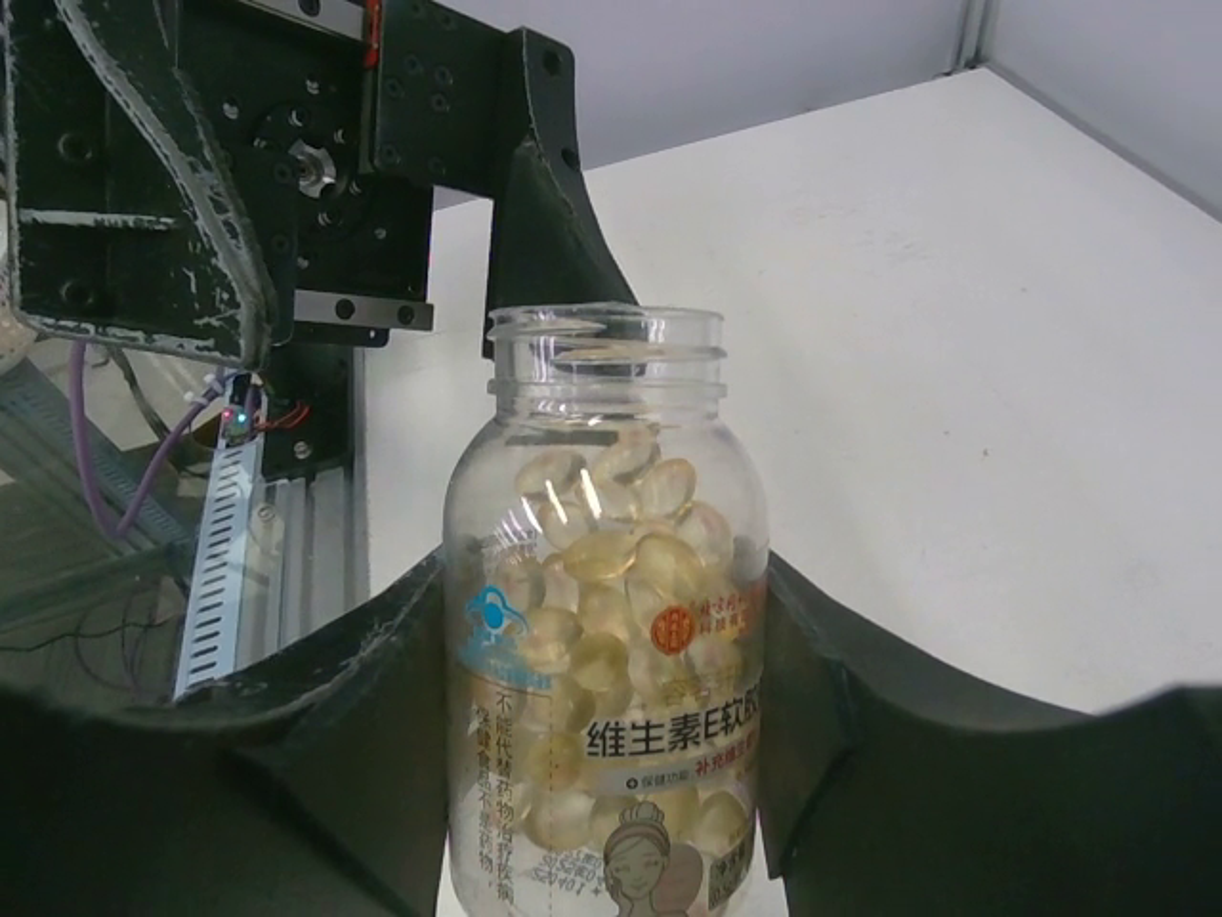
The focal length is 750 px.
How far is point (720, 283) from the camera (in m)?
0.64
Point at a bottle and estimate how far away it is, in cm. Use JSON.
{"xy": [608, 516], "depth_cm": 9.4}
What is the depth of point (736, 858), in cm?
10.7
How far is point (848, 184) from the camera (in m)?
0.70
